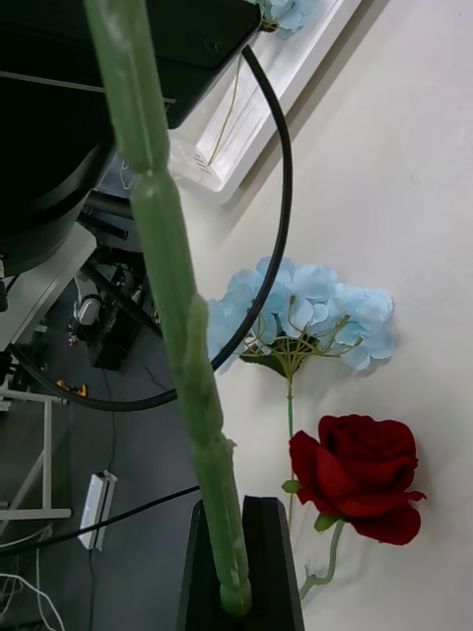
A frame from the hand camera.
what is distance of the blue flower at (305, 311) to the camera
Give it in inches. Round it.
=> 12 inches
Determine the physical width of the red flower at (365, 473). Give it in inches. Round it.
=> 3 inches
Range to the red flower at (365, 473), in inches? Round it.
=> 9 inches
